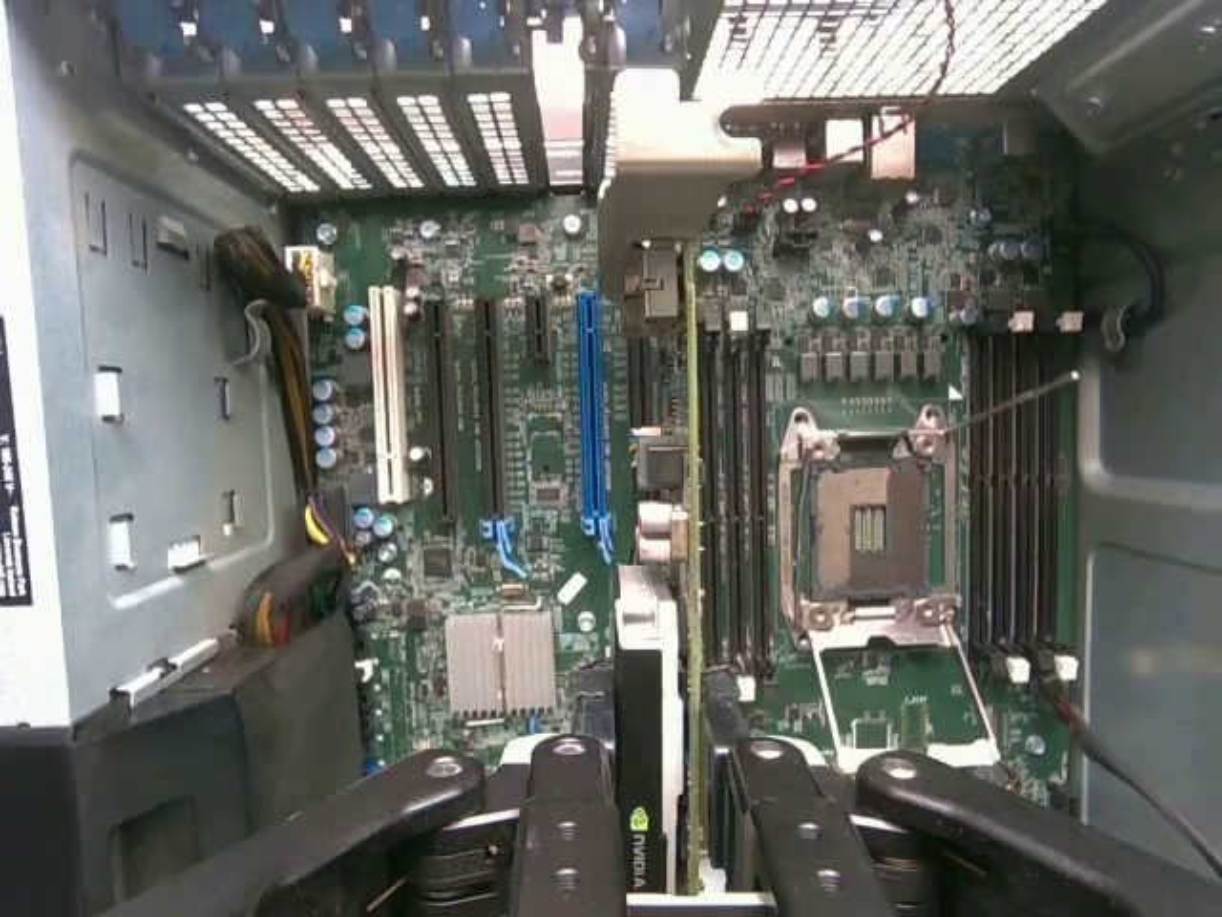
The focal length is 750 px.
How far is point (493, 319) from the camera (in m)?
0.304
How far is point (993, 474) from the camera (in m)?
0.317
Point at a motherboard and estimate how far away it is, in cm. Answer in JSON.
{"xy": [871, 314], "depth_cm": 31.0}
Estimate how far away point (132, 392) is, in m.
0.201
